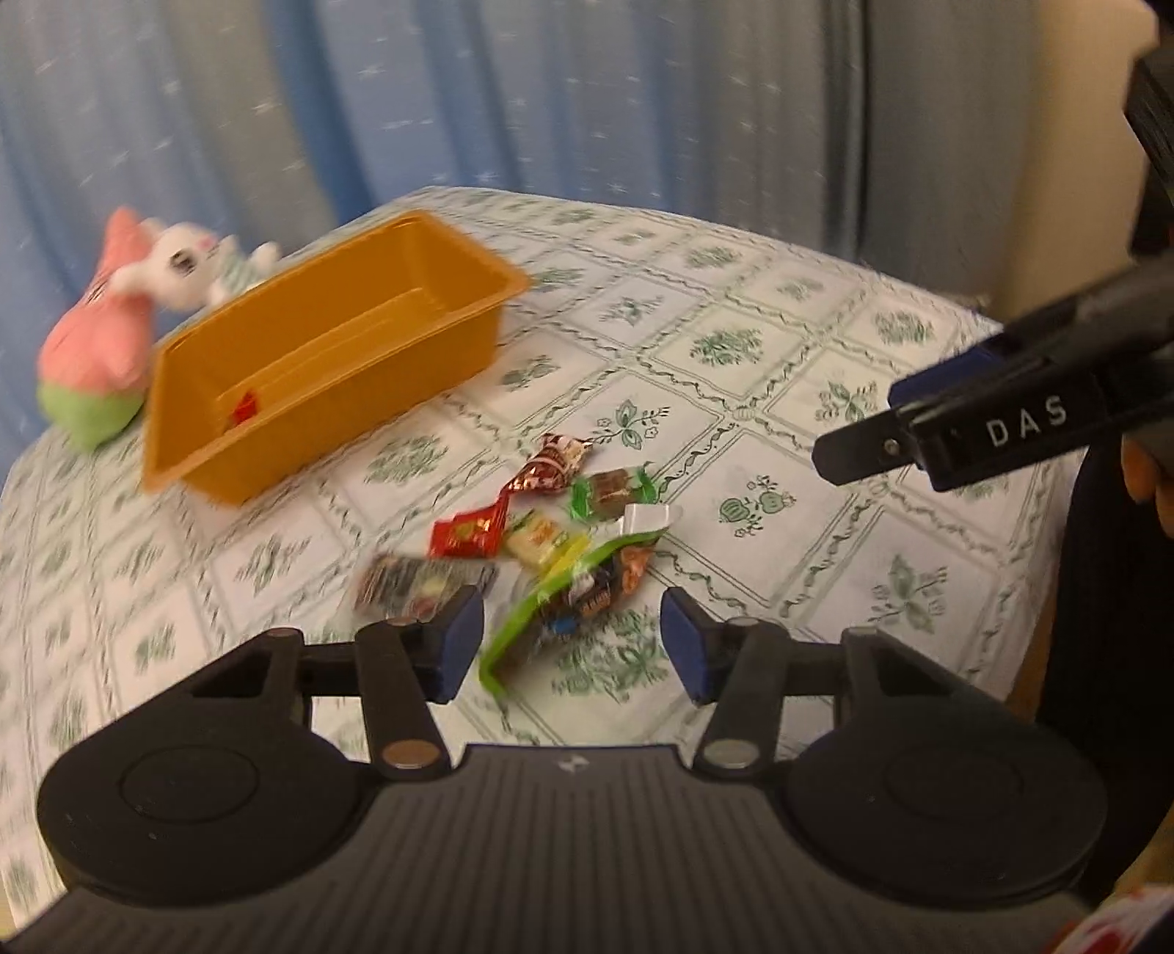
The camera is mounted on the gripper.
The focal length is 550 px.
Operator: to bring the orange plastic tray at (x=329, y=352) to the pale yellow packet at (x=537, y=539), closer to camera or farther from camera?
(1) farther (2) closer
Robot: 2
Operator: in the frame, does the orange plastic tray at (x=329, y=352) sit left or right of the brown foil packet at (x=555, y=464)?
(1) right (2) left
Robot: 2
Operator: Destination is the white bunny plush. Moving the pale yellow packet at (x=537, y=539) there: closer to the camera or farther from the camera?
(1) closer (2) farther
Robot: 2
